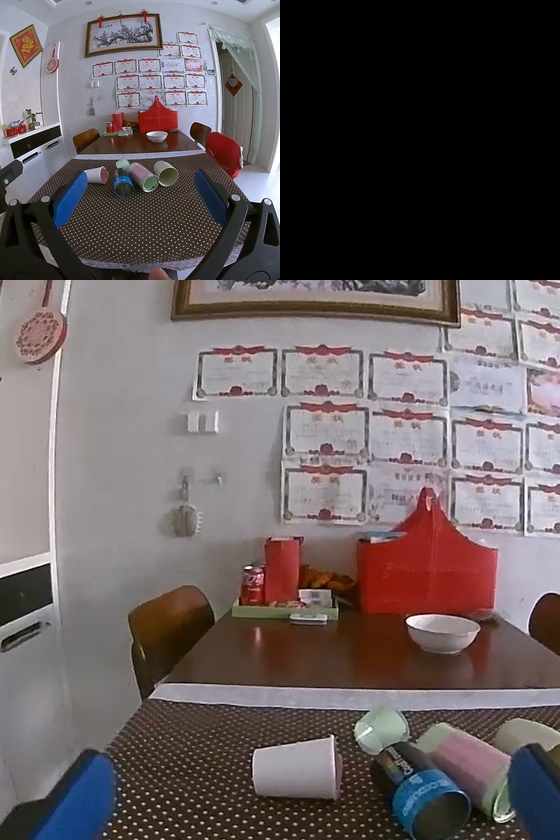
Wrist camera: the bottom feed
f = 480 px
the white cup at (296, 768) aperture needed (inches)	2.5
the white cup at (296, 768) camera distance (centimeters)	48.7
